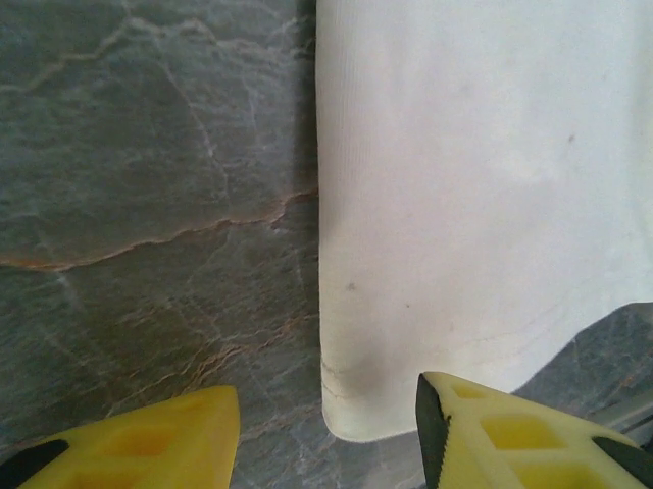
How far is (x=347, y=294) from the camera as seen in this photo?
0.324ft

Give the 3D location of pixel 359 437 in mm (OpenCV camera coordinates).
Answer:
(11, 57, 119)

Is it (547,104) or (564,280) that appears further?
(564,280)

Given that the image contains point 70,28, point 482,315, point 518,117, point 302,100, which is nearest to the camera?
point 70,28

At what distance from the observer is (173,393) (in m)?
0.093

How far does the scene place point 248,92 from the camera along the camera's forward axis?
3.00 inches

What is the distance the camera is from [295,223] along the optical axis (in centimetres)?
9.1

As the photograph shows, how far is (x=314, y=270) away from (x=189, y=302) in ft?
0.098

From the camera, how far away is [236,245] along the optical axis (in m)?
0.086

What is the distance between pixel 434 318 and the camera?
0.115m

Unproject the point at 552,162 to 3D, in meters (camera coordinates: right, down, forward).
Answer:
(0.069, -0.025, 0.118)

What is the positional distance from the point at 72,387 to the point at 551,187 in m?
0.136

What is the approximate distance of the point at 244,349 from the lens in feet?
0.319

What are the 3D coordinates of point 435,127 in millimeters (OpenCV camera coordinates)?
(26, -27, 93)

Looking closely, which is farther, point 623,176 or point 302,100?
point 623,176

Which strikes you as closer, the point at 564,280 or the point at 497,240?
the point at 497,240

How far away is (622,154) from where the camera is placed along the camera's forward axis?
135mm

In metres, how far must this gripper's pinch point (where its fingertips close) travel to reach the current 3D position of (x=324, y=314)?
0.019

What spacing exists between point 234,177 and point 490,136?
2.59 inches

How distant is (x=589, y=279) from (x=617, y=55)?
0.080m

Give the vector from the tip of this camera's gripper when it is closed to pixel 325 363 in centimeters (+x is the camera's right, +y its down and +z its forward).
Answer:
(0.0, -0.3, 1.4)

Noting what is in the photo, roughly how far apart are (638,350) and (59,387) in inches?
10.25

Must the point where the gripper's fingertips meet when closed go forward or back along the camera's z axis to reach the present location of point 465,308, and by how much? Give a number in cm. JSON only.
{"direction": "forward", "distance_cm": 2.8}

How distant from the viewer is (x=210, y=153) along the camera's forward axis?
7.7cm

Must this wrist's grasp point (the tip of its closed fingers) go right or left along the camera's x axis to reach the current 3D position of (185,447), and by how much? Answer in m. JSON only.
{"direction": "left", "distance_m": 0.023}

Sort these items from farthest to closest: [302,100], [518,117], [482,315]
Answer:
[482,315]
[518,117]
[302,100]

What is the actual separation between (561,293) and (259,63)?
134mm
